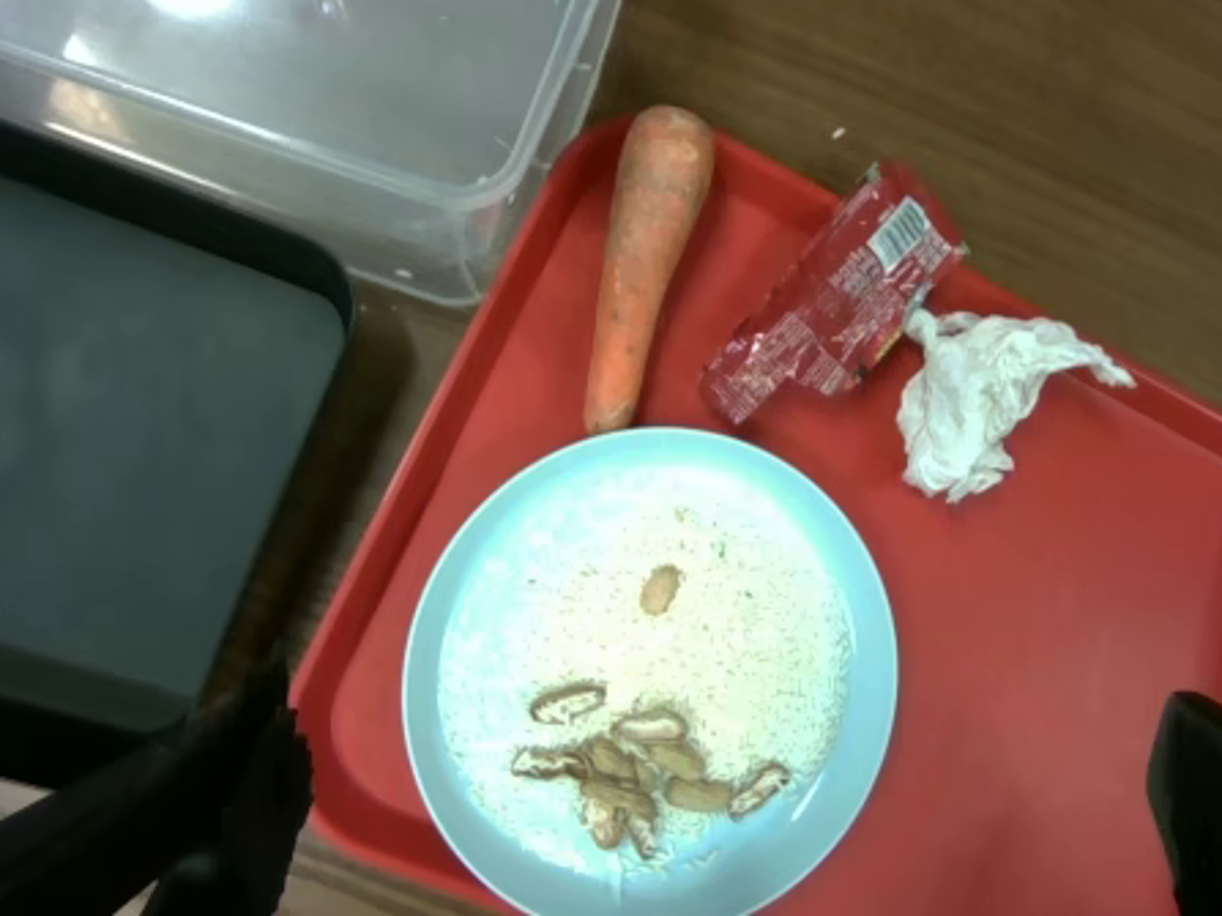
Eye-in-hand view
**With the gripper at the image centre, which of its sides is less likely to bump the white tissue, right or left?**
Left

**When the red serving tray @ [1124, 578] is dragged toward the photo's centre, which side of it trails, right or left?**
Right

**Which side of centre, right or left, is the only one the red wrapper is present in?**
Right

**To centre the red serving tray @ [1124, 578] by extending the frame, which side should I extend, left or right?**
Right

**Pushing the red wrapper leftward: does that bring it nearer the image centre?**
Yes

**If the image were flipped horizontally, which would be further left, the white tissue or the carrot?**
The white tissue

